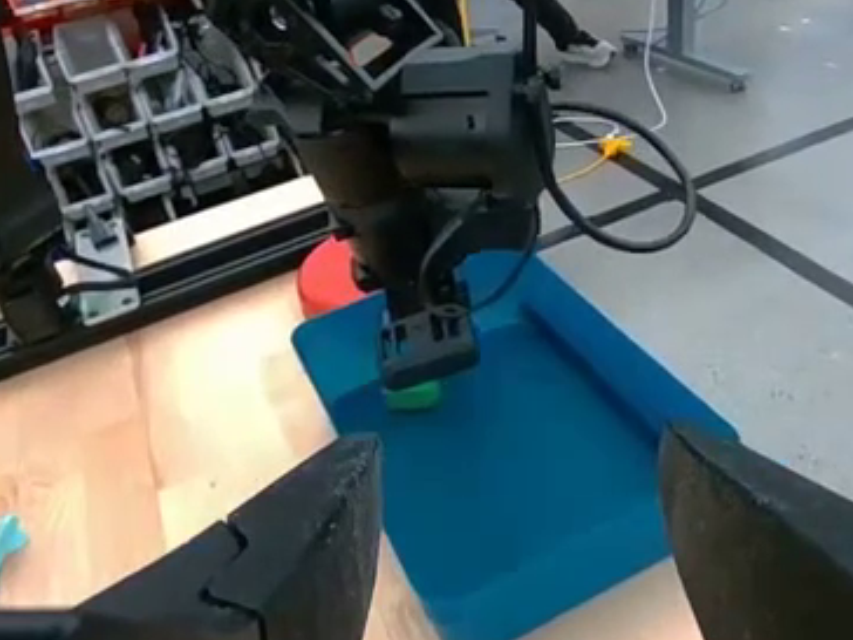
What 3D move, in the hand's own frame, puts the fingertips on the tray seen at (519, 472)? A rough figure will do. The fingertips will meet the tray seen at (519, 472) after a gripper-frame move of 0.04 meters right, 0.20 meters down and 0.32 meters forward.
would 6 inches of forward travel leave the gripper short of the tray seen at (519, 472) Yes
